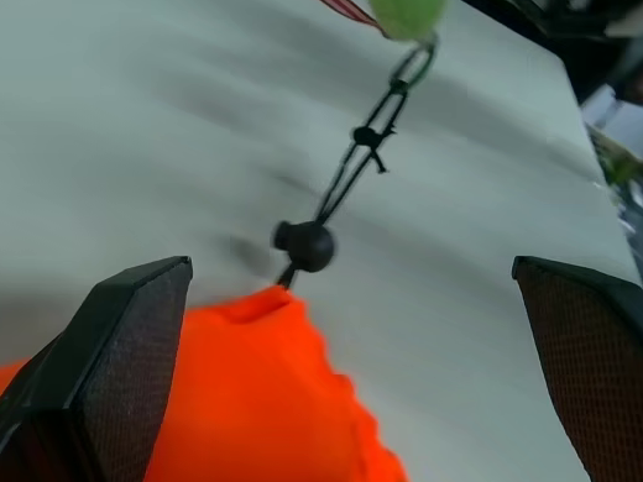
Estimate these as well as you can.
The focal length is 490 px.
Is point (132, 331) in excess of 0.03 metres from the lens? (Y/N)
Y.
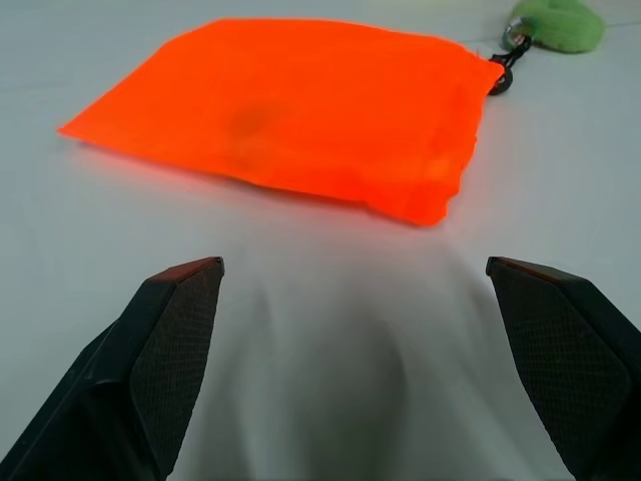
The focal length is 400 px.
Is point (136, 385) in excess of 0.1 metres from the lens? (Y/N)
N.
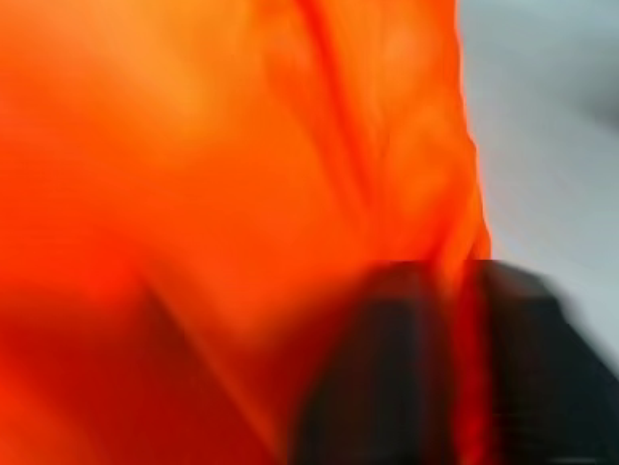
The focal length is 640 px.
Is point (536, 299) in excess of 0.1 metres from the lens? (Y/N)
N.
